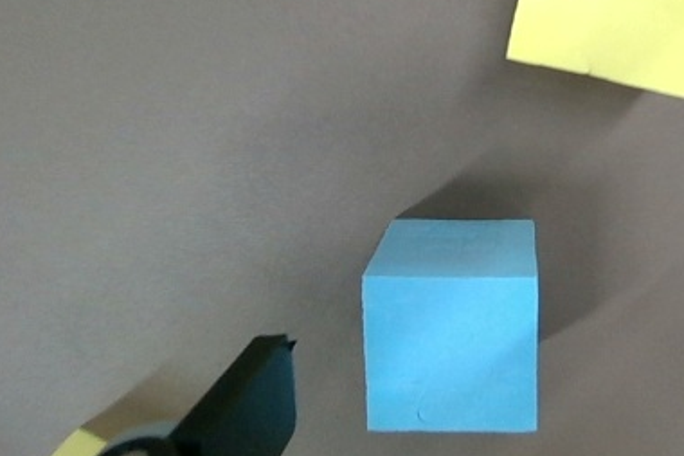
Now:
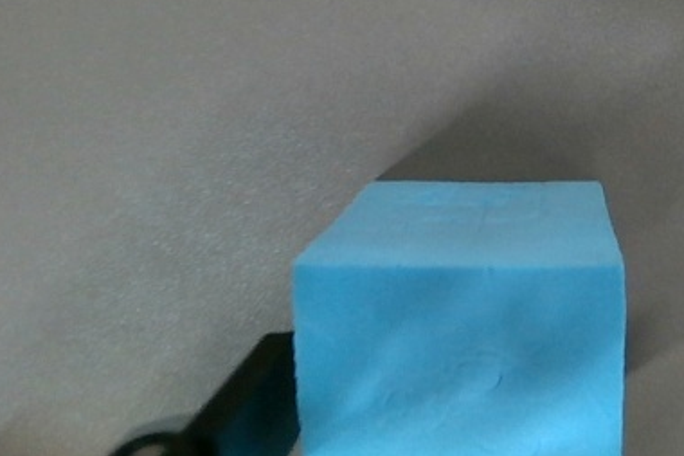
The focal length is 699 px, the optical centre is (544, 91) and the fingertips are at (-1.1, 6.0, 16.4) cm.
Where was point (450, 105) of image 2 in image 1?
[443, 174]
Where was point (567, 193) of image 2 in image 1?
[512, 229]
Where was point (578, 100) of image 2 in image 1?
[519, 171]
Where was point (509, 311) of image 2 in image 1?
[476, 303]
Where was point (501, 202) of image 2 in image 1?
[473, 235]
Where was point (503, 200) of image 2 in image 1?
[474, 234]
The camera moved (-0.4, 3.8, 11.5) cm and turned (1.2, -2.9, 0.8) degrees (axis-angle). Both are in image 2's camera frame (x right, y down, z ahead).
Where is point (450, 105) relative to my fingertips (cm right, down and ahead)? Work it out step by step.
Match in image 1: (443, 174)
Lens distortion: small
With the camera's turn undone = (443, 174) rotated by (-1.2, 2.9, -0.8) degrees = (480, 190)
Shift in y = 190 - 105 = 85 px
Pixels from centre = 190 - 91 = 99 px
Depth = (focal length × move down - pixels from centre × move ahead) / shift = (699 × 3.8 - 99 × 11.5) / 85 = (2656.2 - 1138.5) / 85 = 1517.7 / 85 = 17.9 cm
Right of the camera = (x - centre x) × depth / focal length = (450 - 544) × 17.9 / 699 = -2.4 cm
Down from the camera = (y - centre y) × depth / focal length = (105 - 91) × 17.9 / 699 = 0.4 cm
From the fingertips = (right, down, depth) - fingertips = (-2.4, 0.4, 17.9) - (-1.1, 6.0, 16.4) = (-1.3, -5.6, 1.5) cm
Between the fingers? no
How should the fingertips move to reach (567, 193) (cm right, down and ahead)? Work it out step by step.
Match in image 1: (512, 229)
Lens distortion: small
With the camera's turn undone = (512, 229) rotated by (-1.2, 2.9, -0.8) degrees = (549, 244)
Shift in y = 244 - 193 = 51 px
Pixels from centre = 244 - 91 = 153 px
Depth = (focal length × move down - pixels from centre × move ahead) / shift = (699 × 3.8 - 153 × 11.5) / 51 = (2656.2 - 1759.5) / 51 = 896.7 / 51 = 17.6 cm
Right of the camera = (x - centre x) × depth / focal length = (567 - 544) × 17.6 / 699 = 0.6 cm
Down from the camera = (y - centre y) × depth / focal length = (193 - 91) × 17.6 / 699 = 2.6 cm
From the fingertips = (right, down, depth) - fingertips = (0.6, 2.6, 17.6) - (-1.1, 6.0, 16.4) = (1.7, -3.4, 1.2) cm
Between the fingers? no
